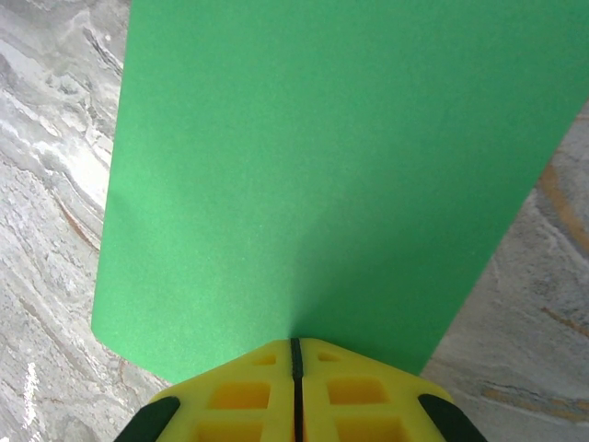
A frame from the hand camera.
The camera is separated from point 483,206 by 6.6 centimetres.
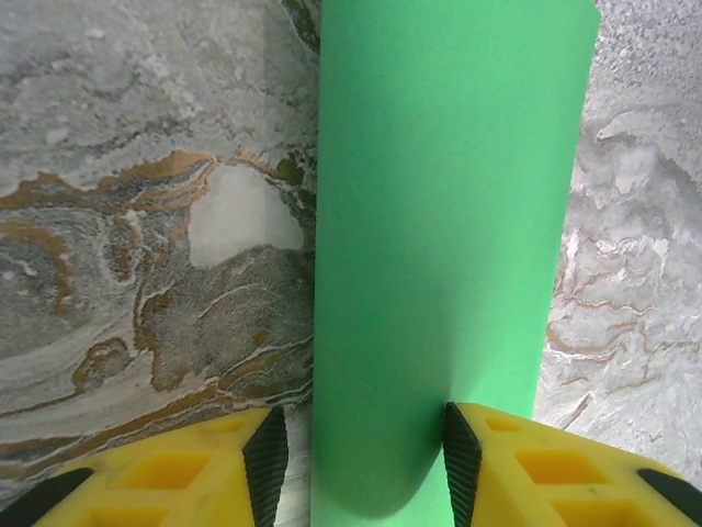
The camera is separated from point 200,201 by 7.3 centimetres.
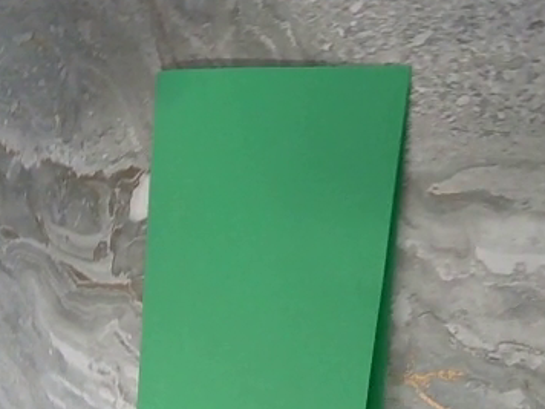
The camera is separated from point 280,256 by 18.3 centimetres.
